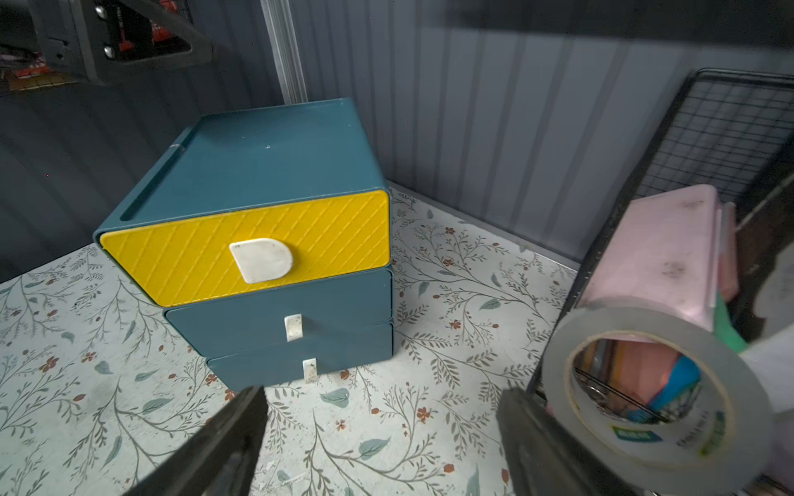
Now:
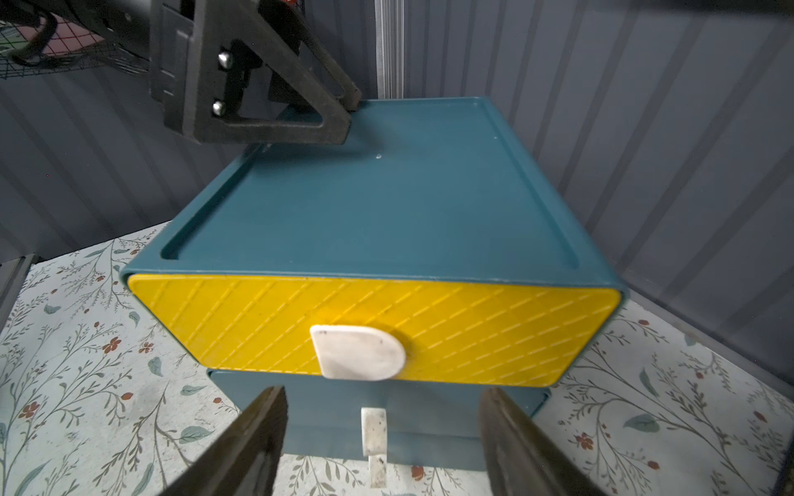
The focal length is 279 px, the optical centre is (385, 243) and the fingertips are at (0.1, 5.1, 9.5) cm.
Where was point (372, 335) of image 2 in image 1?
[267, 242]
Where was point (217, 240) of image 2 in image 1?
[159, 205]
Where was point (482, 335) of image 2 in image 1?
[334, 234]
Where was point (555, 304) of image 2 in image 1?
[360, 205]
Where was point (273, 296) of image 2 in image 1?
[203, 231]
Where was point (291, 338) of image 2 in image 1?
[220, 263]
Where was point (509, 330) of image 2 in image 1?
[346, 227]
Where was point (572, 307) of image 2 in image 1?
[369, 205]
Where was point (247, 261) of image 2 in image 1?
[181, 213]
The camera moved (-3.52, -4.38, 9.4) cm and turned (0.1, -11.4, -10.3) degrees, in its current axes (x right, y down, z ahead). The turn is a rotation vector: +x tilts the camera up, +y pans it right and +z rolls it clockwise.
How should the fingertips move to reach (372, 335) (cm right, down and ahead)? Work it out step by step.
In image 1: (267, 242)
Lens distortion: small
Corrected for the turn = (267, 242) rotated by (-0.1, 11.4, 10.3) degrees = (330, 228)
Parallax in y = 228 - 335 = -107 px
Pixels from centre = 228 - 243 = -15 px
Depth = (focal length · move down - pixels from centre · move ahead) / parallax = (279 · (-4.38) - (-15) · 9.4) / (-107) = (-1222.02 - (-141)) / (-107) = -1081.02 / (-107) = 10.1 cm
Right of the camera ≈ -0.5 cm
Down from the camera ≈ 3.1 cm
From the fingertips = (right, down, depth) - fingertips = (-0.5, 3.1, 10.1) - (0.1, 5.1, 9.5) = (-0.6, -2.0, 0.6) cm
Between the fingers? maybe
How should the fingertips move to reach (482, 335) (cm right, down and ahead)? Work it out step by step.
In image 1: (334, 234)
Lens distortion: small
Corrected for the turn = (334, 234) rotated by (-0.1, 11.4, 10.3) degrees = (392, 231)
Parallax in y = 231 - 335 = -104 px
Pixels from centre = 231 - 243 = -12 px
Depth = (focal length · move down - pixels from centre · move ahead) / parallax = (279 · (-4.38) - (-12) · 9.4) / (-104) = (-1222.02 - (-112.8)) / (-104) = -1109.22 / (-104) = 10.7 cm
Right of the camera ≈ 3.8 cm
Down from the camera ≈ 3.3 cm
From the fingertips = (right, down, depth) - fingertips = (3.8, 3.3, 10.7) - (0.1, 5.1, 9.5) = (3.7, -1.8, 1.2) cm
Between the fingers? no
